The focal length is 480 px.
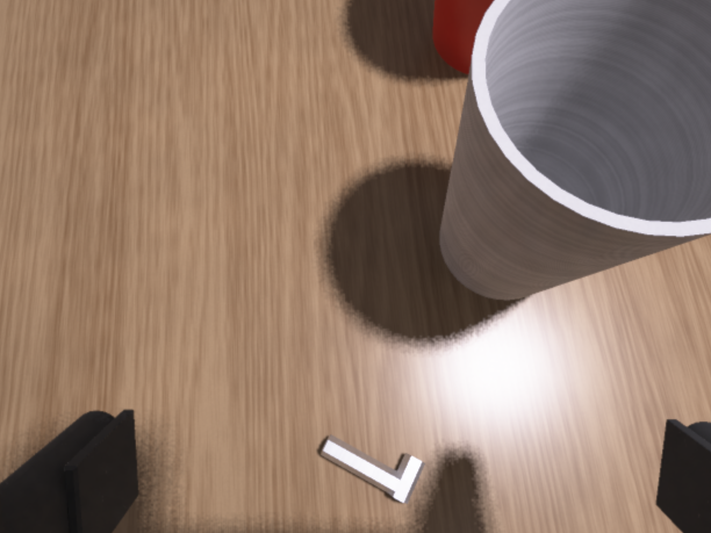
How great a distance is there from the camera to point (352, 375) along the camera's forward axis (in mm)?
193

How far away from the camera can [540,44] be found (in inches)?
5.49

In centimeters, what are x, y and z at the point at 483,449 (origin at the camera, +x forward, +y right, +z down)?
(18.5, 4.9, 7.1)

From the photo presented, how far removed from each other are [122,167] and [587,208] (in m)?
0.199

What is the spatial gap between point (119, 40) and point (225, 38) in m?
0.054

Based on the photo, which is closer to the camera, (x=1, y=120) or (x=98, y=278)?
(x=98, y=278)

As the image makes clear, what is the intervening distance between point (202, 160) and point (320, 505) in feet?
0.509

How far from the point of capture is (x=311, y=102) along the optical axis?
0.230m

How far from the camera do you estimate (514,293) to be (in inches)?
7.18

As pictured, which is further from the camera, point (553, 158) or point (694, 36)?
point (553, 158)

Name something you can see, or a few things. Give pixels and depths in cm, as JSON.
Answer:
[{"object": "cup", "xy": [589, 128], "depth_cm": 16.7}, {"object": "hex key", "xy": [375, 468], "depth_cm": 17.6}]

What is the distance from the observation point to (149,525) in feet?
0.580

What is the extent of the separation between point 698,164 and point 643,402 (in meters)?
0.102

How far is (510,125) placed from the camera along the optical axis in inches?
6.82

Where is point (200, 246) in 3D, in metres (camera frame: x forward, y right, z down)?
(0.208, -0.068, -0.009)

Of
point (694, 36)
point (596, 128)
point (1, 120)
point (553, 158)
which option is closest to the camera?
point (694, 36)

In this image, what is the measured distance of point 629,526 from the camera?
0.178m

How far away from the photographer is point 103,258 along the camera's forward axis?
0.206 meters
